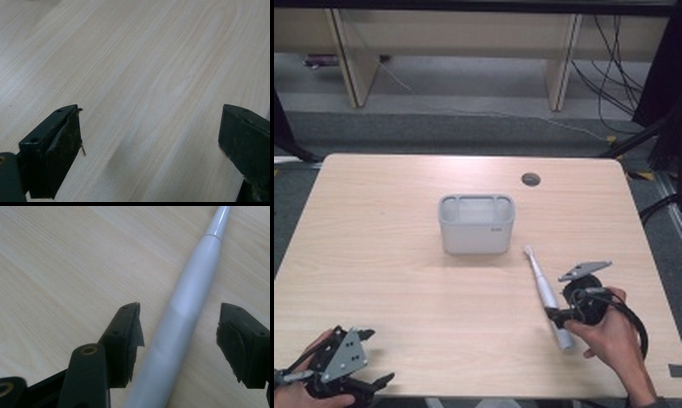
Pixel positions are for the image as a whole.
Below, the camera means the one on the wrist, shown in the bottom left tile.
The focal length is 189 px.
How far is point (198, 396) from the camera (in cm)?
13.8
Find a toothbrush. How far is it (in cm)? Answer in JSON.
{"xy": [186, 304], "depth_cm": 13.6}
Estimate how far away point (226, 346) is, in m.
0.09
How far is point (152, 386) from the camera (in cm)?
12.2
